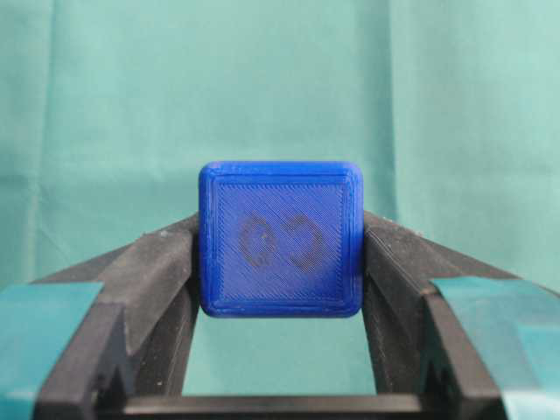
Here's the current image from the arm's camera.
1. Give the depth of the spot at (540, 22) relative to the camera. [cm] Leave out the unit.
38.5
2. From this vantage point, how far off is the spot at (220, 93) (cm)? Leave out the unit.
37.9
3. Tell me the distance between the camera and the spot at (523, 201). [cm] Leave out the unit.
36.8
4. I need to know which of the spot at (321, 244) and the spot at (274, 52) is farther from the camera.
spot at (274, 52)
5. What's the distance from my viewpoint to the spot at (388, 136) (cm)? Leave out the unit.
37.4
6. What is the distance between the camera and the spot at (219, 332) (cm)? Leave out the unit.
35.6
